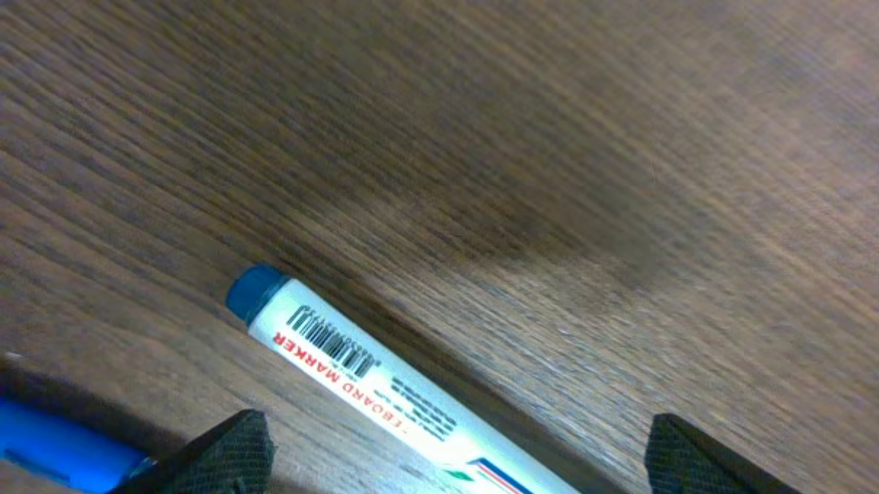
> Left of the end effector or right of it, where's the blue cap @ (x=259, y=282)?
Confirmed: left.
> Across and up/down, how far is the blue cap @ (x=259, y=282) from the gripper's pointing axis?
The gripper should go 0.05 m to the left and 0.02 m up.
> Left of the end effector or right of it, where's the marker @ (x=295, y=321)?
Confirmed: left.
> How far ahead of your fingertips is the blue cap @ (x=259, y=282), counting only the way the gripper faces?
About 0.02 m, forward only.
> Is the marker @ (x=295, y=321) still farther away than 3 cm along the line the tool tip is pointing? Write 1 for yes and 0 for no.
0
